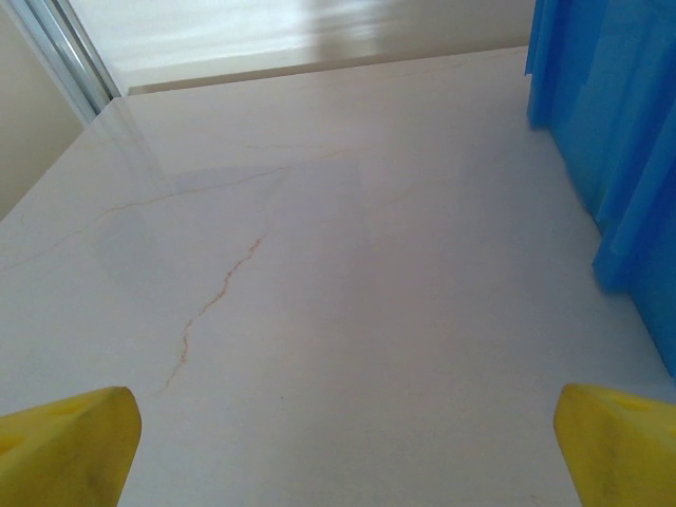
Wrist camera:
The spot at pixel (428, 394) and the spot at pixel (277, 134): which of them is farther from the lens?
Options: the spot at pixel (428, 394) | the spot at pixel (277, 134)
the spot at pixel (277, 134)
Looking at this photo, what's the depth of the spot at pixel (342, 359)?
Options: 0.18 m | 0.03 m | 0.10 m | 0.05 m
0.18 m
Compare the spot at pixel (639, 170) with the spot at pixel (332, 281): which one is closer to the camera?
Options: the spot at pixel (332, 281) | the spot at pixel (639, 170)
the spot at pixel (639, 170)
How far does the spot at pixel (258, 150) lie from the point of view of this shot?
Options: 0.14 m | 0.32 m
0.32 m
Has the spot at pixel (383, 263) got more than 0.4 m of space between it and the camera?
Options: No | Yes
No
